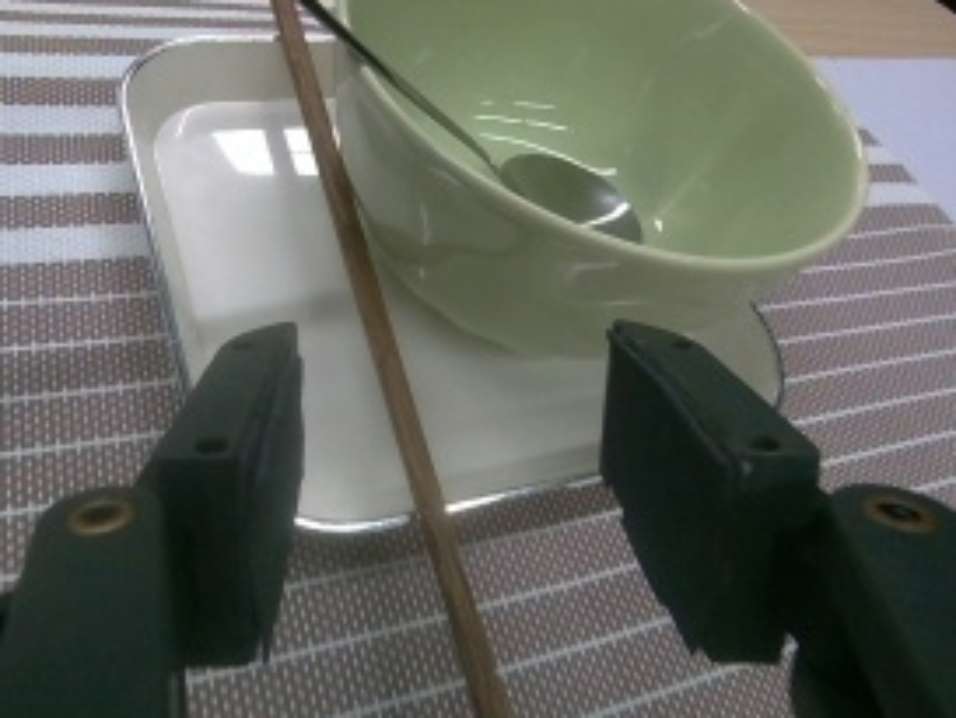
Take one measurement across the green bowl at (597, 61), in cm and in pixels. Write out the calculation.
Physical size ≈ 11.7 cm
Opposite edges: (341, 134), (856, 134)
Size in pixels = 856 - 341 = 515 px
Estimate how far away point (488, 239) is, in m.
0.140
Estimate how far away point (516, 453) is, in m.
0.177
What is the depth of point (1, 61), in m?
0.214
